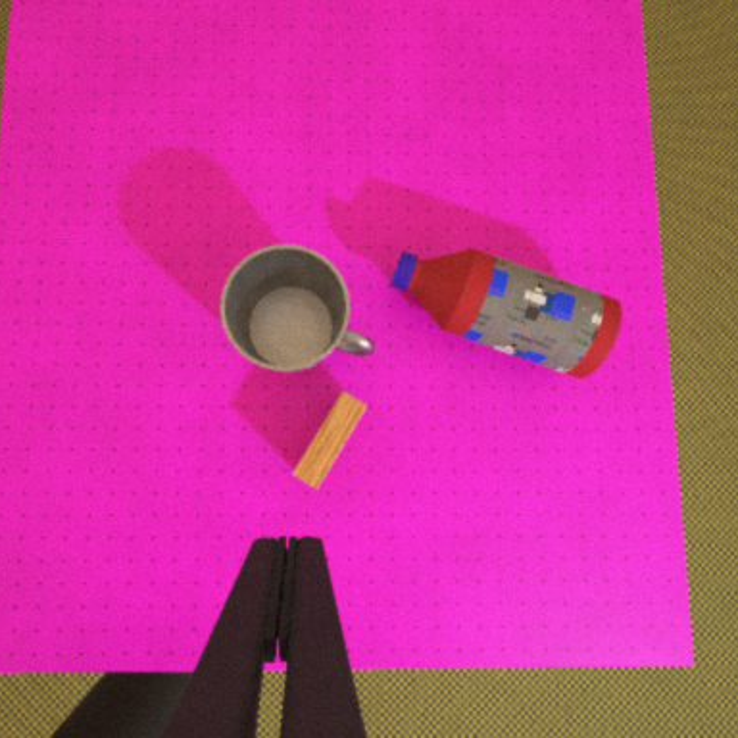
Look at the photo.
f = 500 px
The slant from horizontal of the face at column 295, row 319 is 0 degrees.
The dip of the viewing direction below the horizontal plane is 81 degrees.
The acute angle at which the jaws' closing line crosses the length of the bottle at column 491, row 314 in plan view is 21 degrees.
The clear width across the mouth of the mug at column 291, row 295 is 8.6 cm.
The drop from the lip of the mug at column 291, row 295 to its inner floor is 7.1 cm.
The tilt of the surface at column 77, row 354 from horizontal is 0 degrees.
